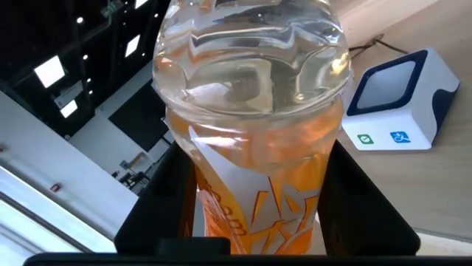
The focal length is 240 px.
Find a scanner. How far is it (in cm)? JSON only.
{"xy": [398, 100], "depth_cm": 28.0}
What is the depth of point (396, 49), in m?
0.486
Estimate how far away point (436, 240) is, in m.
0.218
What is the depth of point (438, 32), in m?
0.419
